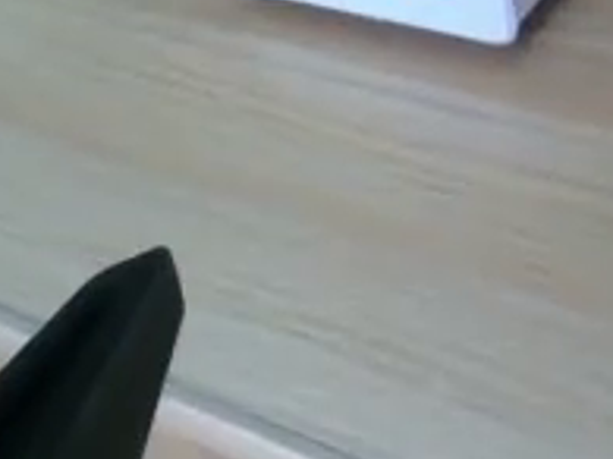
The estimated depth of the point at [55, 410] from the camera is 9.5 cm.
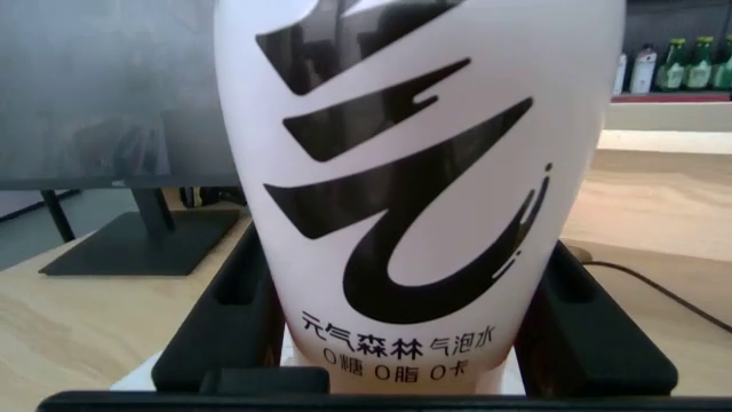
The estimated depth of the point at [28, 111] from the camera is 47.9 cm.
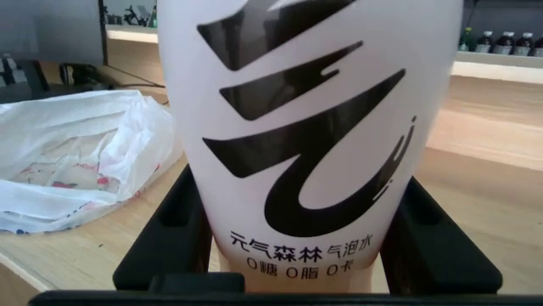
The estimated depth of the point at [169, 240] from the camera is 7.3 cm.
